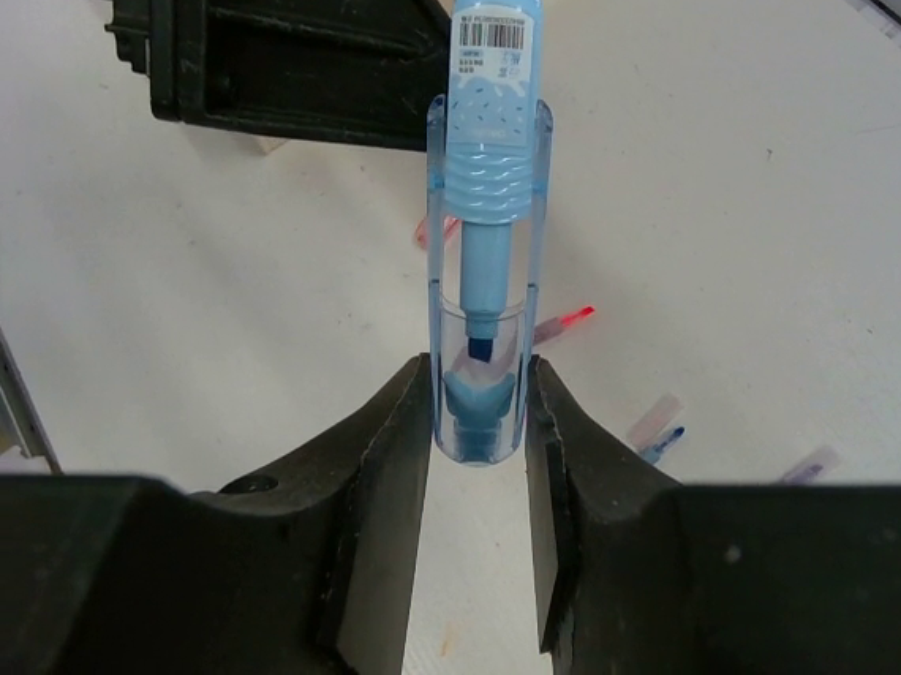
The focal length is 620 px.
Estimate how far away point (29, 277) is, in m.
0.429
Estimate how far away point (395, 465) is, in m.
0.093
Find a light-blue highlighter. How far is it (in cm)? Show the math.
Location: (490, 125)
Edges: (429, 224), (544, 224)
Size in the image = 544 - 429 = 115 px
Real size ≈ 2.5 cm
Distance from the camera = focal length · real size / size in the image = 620 · 2.5 / 115 = 13.5 cm
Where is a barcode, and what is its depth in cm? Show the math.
Location: (497, 30)
Edges: (460, 30), (523, 34)
Size in the image = √((523 - 460)² + (34 - 30)²) = 63 px
Real size ≈ 1.3 cm
Distance from the camera = focal length · real size / size in the image = 620 · 1.3 / 63 = 12.8 cm
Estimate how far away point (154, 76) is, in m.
0.127
